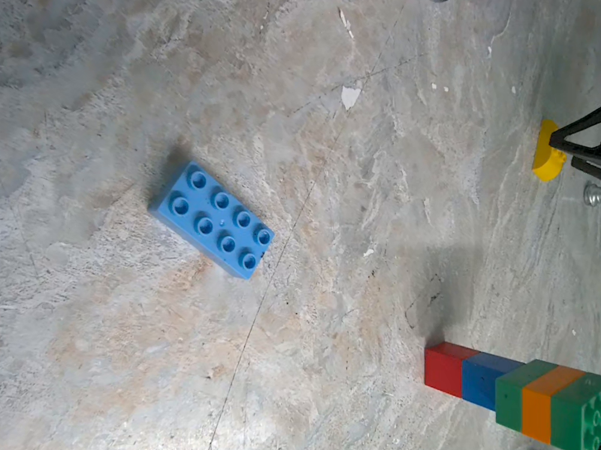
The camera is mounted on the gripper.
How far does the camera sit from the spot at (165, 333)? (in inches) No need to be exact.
9
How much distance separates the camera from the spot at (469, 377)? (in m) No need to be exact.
0.32
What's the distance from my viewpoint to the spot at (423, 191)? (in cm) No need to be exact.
36
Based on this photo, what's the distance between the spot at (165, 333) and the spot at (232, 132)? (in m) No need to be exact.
0.12
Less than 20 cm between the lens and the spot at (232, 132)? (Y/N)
N
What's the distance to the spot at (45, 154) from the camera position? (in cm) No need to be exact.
20
